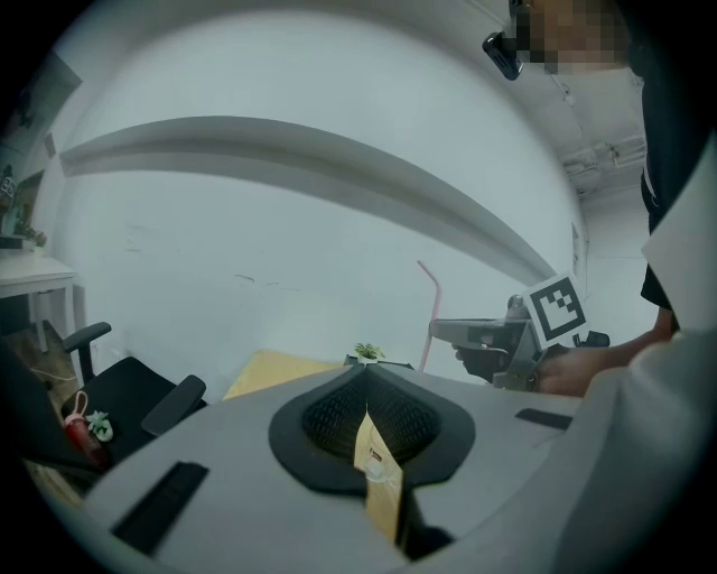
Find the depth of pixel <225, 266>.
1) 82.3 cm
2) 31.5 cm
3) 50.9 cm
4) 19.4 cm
3
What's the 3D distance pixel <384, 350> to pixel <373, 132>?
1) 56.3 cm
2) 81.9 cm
2
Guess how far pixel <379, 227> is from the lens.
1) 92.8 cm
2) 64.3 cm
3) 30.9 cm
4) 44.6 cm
2
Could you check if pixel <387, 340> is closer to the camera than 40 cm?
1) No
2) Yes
1
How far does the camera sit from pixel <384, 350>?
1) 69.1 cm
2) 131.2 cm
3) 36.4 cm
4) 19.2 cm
1
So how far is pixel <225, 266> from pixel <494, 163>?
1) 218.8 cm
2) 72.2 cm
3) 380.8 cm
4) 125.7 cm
4
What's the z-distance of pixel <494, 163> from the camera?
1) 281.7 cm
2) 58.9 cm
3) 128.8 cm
2
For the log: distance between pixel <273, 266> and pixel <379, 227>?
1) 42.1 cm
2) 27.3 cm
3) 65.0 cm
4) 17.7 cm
1
